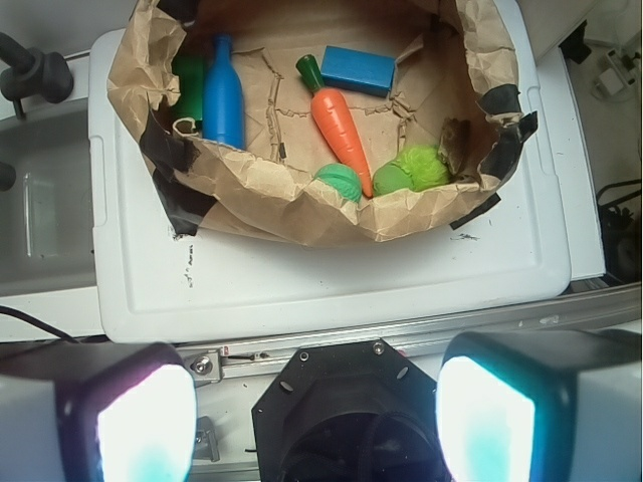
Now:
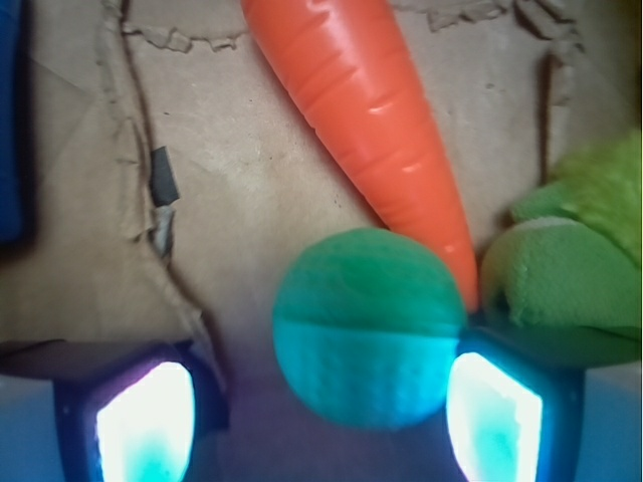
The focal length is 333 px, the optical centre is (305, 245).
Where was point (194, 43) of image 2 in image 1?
[294, 114]
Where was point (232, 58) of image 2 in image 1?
[305, 119]
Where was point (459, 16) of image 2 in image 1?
[374, 111]
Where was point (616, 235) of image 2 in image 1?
[401, 167]
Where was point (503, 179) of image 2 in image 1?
[384, 159]
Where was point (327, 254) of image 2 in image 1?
[326, 166]
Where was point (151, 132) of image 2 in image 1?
[280, 137]
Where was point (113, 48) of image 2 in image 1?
[271, 113]
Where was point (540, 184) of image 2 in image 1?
[396, 162]
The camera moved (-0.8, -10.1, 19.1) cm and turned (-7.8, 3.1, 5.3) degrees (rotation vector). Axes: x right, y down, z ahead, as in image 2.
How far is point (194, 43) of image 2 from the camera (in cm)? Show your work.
Match in image 1: (294, 114)
Lens distortion: too large to triangulate
Estimated depth ≈ 8.2 cm
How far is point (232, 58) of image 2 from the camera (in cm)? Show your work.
Match in image 1: (305, 119)
Lens distortion: small
With the camera's turn undone = (305, 119) rotated by (7.8, -3.1, -5.3) degrees = (272, 65)
Shift in x = 272 − 232 = 40 px
Pixels from centre = 272 − 305 = -33 px
Depth = (focal length × move right − pixels from centre × move ahead) ÷ shift = (333 × (-0.8) − (-33) × 19.1) ÷ 40 = (-266.4 − (-630.3)) ÷ 40 = 363.9 ÷ 40 = 9.1 cm
